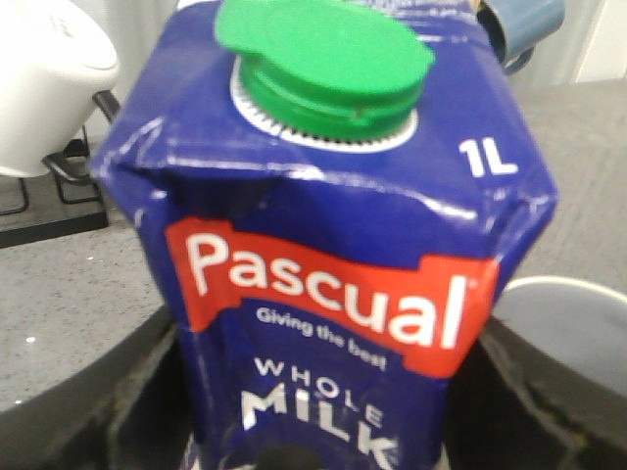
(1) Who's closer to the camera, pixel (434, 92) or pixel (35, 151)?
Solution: pixel (434, 92)
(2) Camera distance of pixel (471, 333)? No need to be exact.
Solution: around 7 cm
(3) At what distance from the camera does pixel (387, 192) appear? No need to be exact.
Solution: around 6 cm
